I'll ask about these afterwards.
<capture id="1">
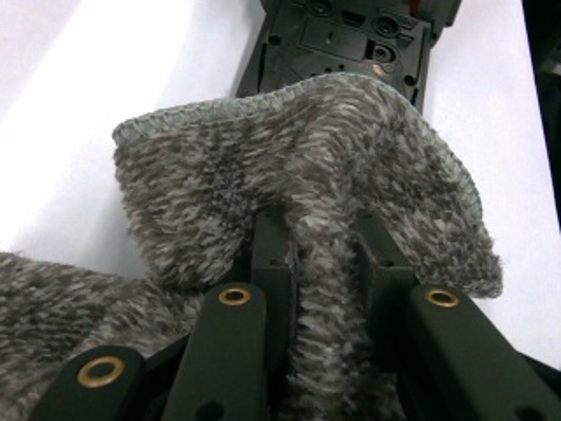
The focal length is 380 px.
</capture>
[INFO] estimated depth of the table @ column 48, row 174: 14.4 cm
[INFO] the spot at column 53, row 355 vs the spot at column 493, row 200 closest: The spot at column 53, row 355
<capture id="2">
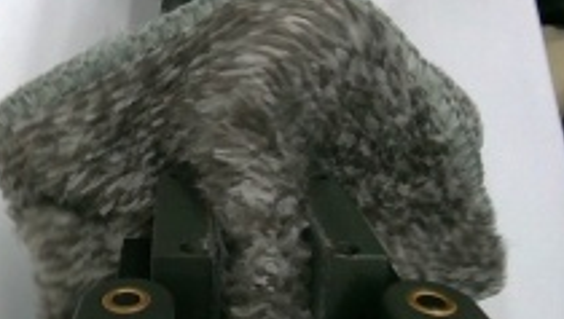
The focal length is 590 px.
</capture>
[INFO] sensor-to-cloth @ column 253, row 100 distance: 9.0 cm
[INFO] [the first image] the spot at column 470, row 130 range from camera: 18.2 cm
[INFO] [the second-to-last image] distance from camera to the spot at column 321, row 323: 7.7 cm
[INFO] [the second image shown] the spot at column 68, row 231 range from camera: 10.0 cm
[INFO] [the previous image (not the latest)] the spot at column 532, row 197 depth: 17.2 cm
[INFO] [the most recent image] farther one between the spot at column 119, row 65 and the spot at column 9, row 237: The spot at column 9, row 237
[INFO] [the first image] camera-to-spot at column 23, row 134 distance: 14.8 cm
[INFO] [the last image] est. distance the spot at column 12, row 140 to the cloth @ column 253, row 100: 4.3 cm
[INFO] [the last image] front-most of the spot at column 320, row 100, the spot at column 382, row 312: The spot at column 382, row 312
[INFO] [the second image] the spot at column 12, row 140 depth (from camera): 9.5 cm
